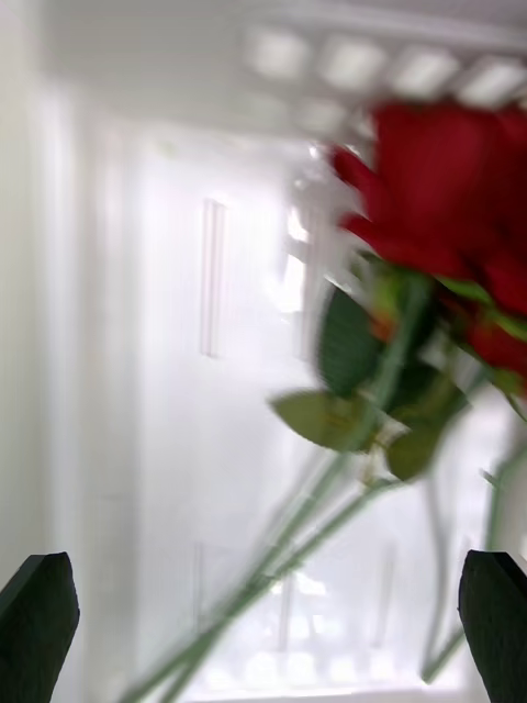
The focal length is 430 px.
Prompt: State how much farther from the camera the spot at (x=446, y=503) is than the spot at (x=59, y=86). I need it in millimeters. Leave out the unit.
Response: 59

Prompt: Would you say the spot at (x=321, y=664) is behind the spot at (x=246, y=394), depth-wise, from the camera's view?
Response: Yes

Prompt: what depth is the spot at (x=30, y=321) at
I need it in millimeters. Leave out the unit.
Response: 206

